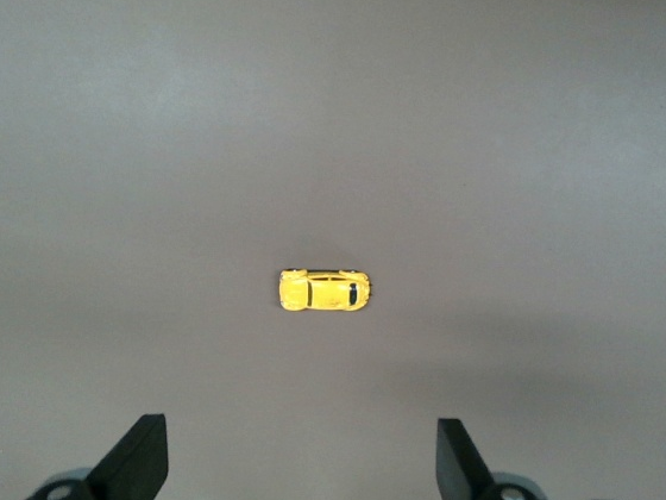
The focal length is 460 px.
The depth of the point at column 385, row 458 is 0.593 m.
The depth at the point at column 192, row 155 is 0.540 m.
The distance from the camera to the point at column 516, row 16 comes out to 0.506 m.
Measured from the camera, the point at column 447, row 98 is 0.522 m away.
